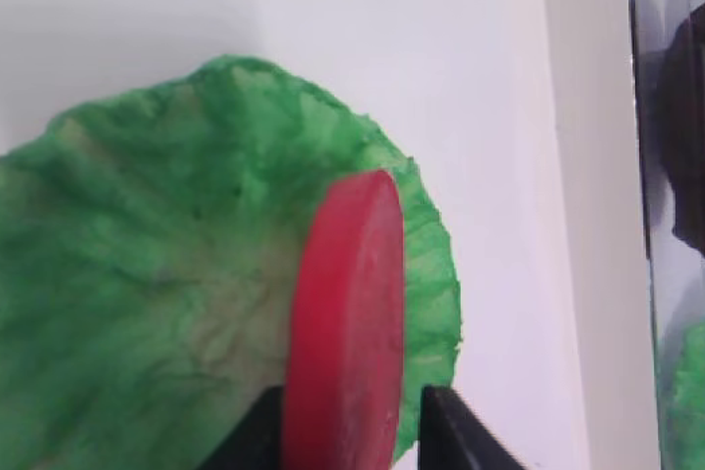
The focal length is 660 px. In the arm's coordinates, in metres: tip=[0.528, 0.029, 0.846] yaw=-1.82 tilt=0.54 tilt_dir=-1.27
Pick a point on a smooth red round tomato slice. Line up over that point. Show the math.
Smooth red round tomato slice: pixel (340, 399)
Spot straight below the gripper: (286, 364)
Error right in the picture ≈ -0.018 m, after correcting for the viewing angle (in raw pixels, the point is right of the landing spot)
Error up in the picture ≈ 0.013 m, after correcting for the viewing angle (in raw pixels, the point is below the landing spot)
Picture right, in the arm's axes = (cos(yaw), sin(yaw)) = (cos(-1.82), sin(-1.82)) = (-0.247, -0.969)
Picture up, in the arm's axes = (-sin(yaw), cos(yaw)) = (0.969, -0.247)
Move = error right × picture right + error up × picture up = -0.018 × (-0.247, -0.969) + 0.013 × (0.969, -0.247) = (0.017, 0.014) m
Target = tip + move = (0.528, 0.029) + (0.017, 0.014) = (0.545, 0.043) m
Length of the move = √(0.017² + 0.014²) = 0.022 m
Already lined up (within 0.02 m)? 0.022 ≥ 0.02, so no
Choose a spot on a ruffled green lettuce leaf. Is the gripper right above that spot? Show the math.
Ruffled green lettuce leaf: pixel (128, 331)
Spot straight below the gripper: (286, 364)
Error right in the picture ≈ -0.035 m
Error up in the picture ≈ 0.012 m
Picture right, in the arm's axes = (cos(yaw), sin(yaw)) = (cos(-1.82), sin(-1.82)) = (-0.247, -0.969)
Picture up, in the arm's axes = (-sin(yaw), cos(yaw)) = (0.969, -0.247)
Move = error right × picture right + error up × picture up = -0.035 × (-0.247, -0.969) + 0.012 × (0.969, -0.247) = (0.020, 0.031) m
Target = tip + move = (0.528, 0.029) + (0.020, 0.031) = (0.548, 0.060) m
Length of the move = √(0.020² + 0.031²) = 0.037 m
Lined up (within 0.02 m)? 0.037 ≥ 0.02, so no
